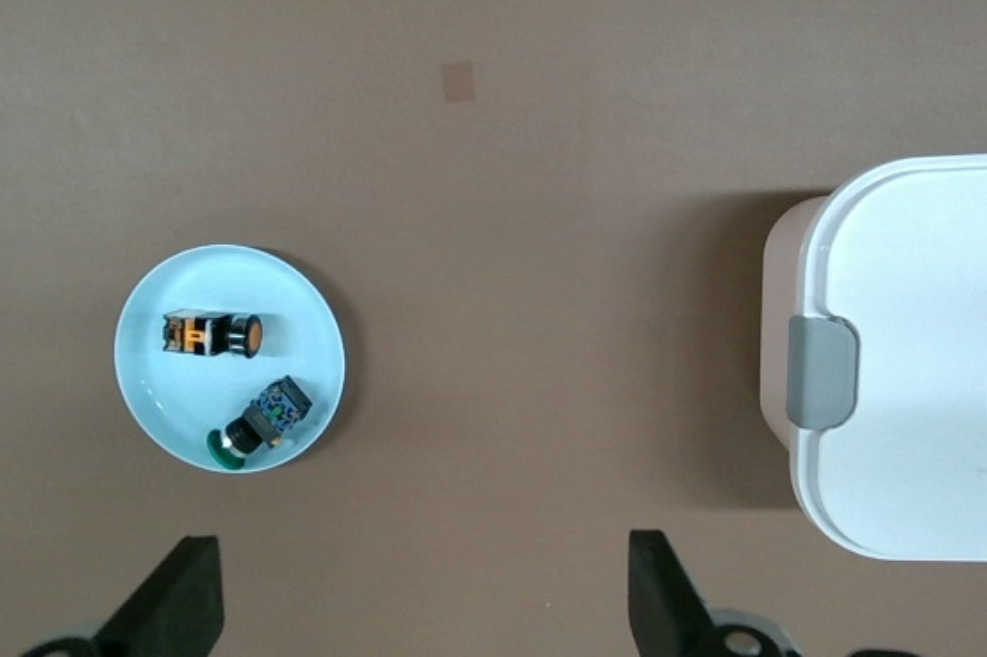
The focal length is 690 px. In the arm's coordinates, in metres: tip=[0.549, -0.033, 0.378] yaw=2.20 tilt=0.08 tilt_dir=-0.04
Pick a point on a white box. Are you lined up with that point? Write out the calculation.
White box: pixel (932, 368)
Where the gripper would land: (483, 292)
Gap right in the image ≈ 0.257 m
Gap up in the image ≈ -0.021 m
Image right, in the arm's axes = (cos(yaw), sin(yaw)) = (cos(2.20), sin(2.20)) = (-0.589, 0.808)
Image up, in the arm's axes = (-sin(yaw), cos(yaw)) = (-0.808, -0.589)
Move = gap right · image right + gap up · image up = 0.257 · (-0.589, 0.808) + (-0.021) · (-0.808, -0.589) = (-0.134, 0.220) m
Goal = tip + move = (0.549, -0.033) + (-0.134, 0.220) = (0.415, 0.187) m
Distance to move = √((-0.134)² + 0.220²) = 0.258 m
Lined up (within 0.02 m)? 0.258 ≥ 0.02, so no
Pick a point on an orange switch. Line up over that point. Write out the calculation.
Orange switch: pixel (213, 336)
Where the gripper would land: (483, 292)
Gap right in the image ≈ -0.203 m
Gap up in the image ≈ -0.026 m
Image right, in the arm's axes = (cos(yaw), sin(yaw)) = (cos(2.20), sin(2.20)) = (-0.589, 0.808)
Image up, in the arm's axes = (-sin(yaw), cos(yaw)) = (-0.808, -0.589)
Move = gap right · image right + gap up · image up = -0.203 · (-0.589, 0.808) + (-0.026) · (-0.808, -0.589) = (0.141, -0.149) m
Goal = tip + move = (0.549, -0.033) + (0.141, -0.149) = (0.690, -0.182) m
Distance to move = √(0.141² + (-0.149)²) = 0.205 m
Lined up to begin with (within 0.02 m)? 0.205 ≥ 0.02, so no
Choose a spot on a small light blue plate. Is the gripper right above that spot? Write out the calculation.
Small light blue plate: pixel (309, 336)
Where the gripper would land: (483, 292)
Gap right in the image ≈ -0.140 m
Gap up in the image ≈ -0.034 m
Image right, in the arm's axes = (cos(yaw), sin(yaw)) = (cos(2.20), sin(2.20)) = (-0.589, 0.808)
Image up, in the arm's axes = (-sin(yaw), cos(yaw)) = (-0.808, -0.589)
Move = gap right · image right + gap up · image up = -0.140 · (-0.589, 0.808) + (-0.034) · (-0.808, -0.589) = (0.110, -0.093) m
Goal = tip + move = (0.549, -0.033) + (0.110, -0.093) = (0.659, -0.126) m
Distance to move = √(0.110² + (-0.093)²) = 0.144 m
Lined up (within 0.02 m)? 0.144 ≥ 0.02, so no
